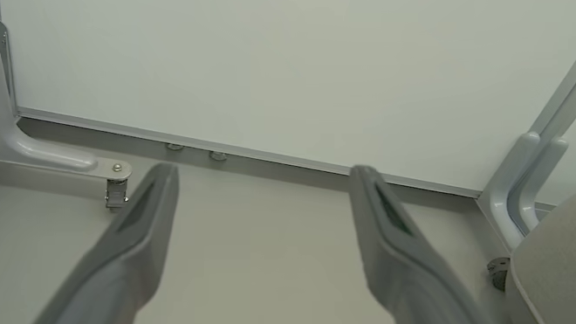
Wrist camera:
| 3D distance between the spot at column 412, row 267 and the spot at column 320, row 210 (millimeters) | 819 |
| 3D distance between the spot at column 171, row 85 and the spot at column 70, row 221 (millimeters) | 303 |
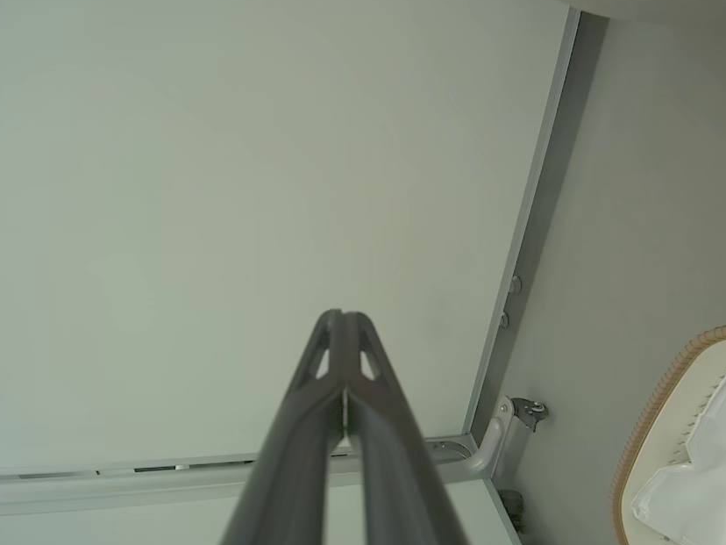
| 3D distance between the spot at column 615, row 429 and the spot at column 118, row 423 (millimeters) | 933 |
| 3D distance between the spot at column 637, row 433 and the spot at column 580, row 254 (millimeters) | 405 |
